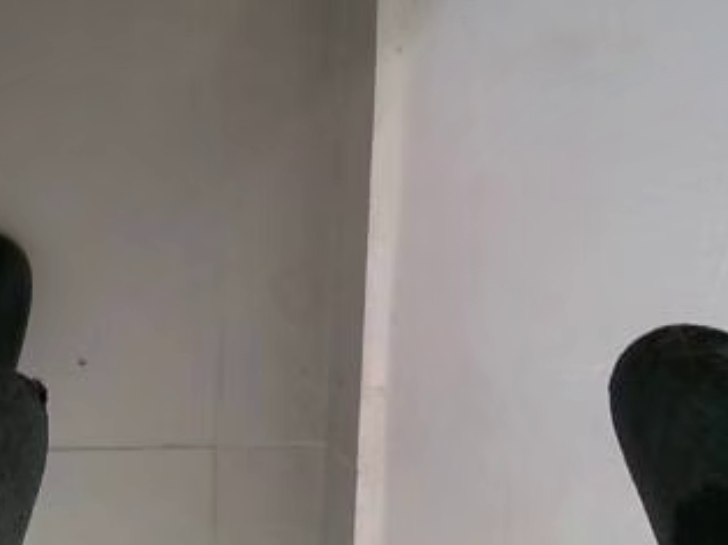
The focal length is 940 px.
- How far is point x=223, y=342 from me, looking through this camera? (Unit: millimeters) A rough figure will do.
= 671
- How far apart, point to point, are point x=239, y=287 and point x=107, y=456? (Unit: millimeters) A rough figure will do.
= 153
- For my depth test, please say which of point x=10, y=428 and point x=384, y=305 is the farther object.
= point x=384, y=305
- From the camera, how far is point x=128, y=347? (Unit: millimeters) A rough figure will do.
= 651
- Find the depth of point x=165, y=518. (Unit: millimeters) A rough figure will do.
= 671
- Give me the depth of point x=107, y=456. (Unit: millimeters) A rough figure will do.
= 653
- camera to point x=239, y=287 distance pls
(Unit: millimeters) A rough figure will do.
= 669
